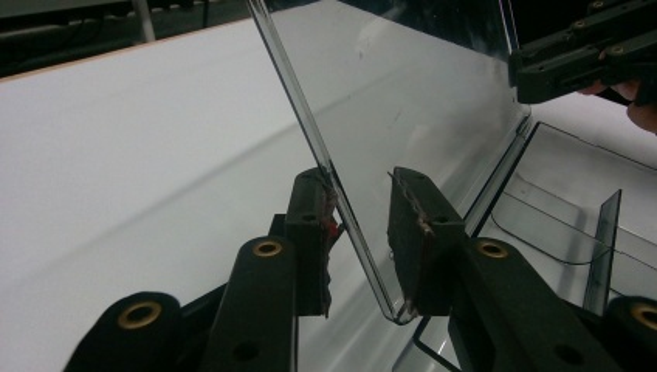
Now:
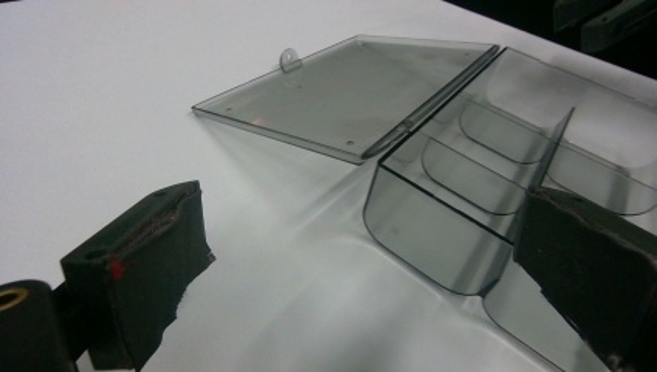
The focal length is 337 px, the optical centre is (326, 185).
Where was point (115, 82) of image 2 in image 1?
[102, 182]
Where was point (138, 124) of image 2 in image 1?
[126, 241]
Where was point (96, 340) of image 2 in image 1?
on the gripper
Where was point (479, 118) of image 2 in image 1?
[511, 201]
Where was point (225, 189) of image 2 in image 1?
hidden
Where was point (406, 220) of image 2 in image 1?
out of view
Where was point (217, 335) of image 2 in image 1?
out of view
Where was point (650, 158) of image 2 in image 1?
out of view
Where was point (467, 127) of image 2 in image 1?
[498, 216]
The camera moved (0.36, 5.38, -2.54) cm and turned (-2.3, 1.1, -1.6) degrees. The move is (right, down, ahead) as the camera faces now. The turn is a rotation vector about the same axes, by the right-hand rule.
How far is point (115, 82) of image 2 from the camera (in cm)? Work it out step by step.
Same point in image 1: (102, 182)
Lens distortion: small
Corrected for the turn = (102, 182) rotated by (2.3, -1.1, 1.6) degrees = (93, 162)
Shift in y = 162 - 82 = 80 px
Pixels from centre = 162 - 185 = -23 px
Depth = (focal length * move down - pixels from centre * move ahead) / shift = (337 * 5.38 - (-23) * (-2.54)) / 80 = (1813.06 - 58.42) / 80 = 1754.64 / 80 = 21.9 cm
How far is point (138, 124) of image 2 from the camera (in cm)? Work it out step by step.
Same point in image 1: (126, 241)
Lens distortion: small
Corrected for the turn = (126, 241) rotated by (2.3, -1.1, 1.6) degrees = (117, 222)
Shift in y = 222 - 124 = 98 px
Pixels from centre = 222 - 185 = 37 px
Depth = (focal length * move down - pixels from centre * move ahead) / shift = (337 * 5.38 - 37 * (-2.54)) / 98 = (1813.06 - (-93.98)) / 98 = 1907.04 / 98 = 19.5 cm
